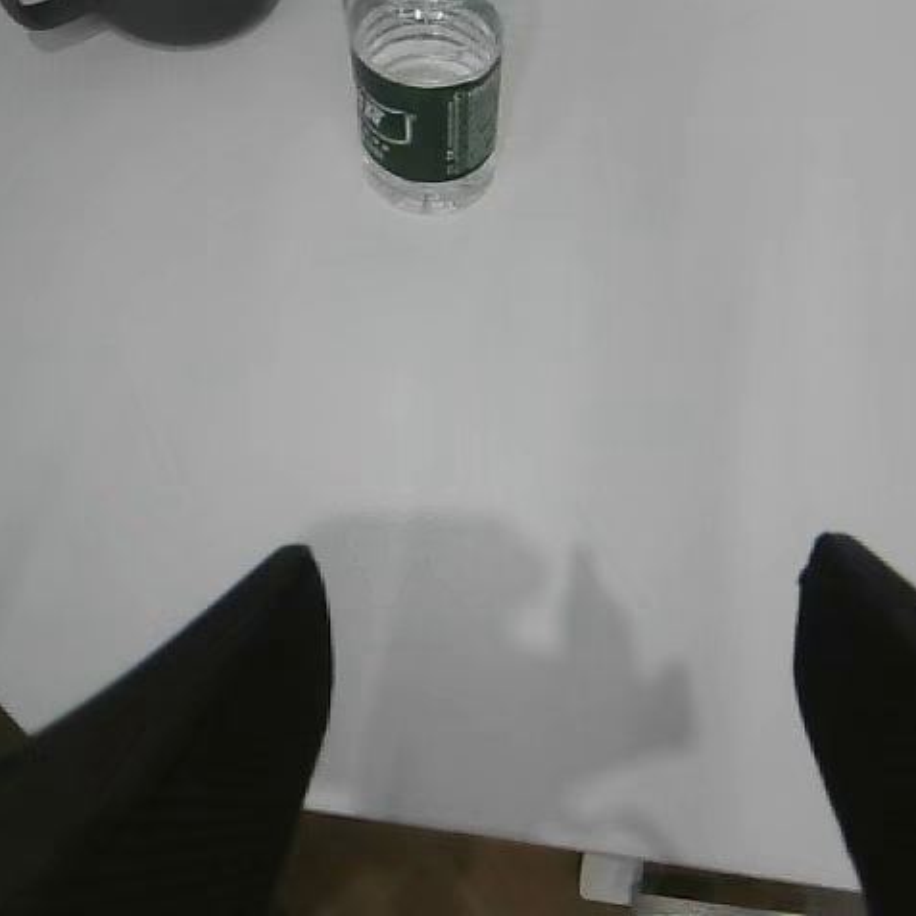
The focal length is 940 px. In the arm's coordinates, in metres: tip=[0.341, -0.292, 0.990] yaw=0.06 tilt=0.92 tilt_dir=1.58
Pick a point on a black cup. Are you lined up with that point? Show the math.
Black cup: pixel (194, 27)
Going straight down, the gripper lands at: (516, 809)
Offset right in the picture ~ -0.155 m
Offset up in the picture ~ 0.335 m
Picture right, in the arm's axes = (cos(yaw), sin(yaw)) = (cos(0.06), sin(0.06)) = (0.998, 0.060)
Picture up, in the arm's axes = (-sin(yaw), cos(yaw)) = (-0.060, 0.998)
Move = offset right * picture right + offset up * picture up = -0.155 * (0.998, 0.060) + 0.335 * (-0.060, 0.998) = (-0.175, 0.325) m
New position = tip + move = (0.341, -0.292) + (-0.175, 0.325) = (0.166, 0.033) m
Distance to move = sqrt((-0.175)**2 + 0.325**2) = 0.369 m
Lined up (within 0.02 m)? 0.369 >= 0.02, so no
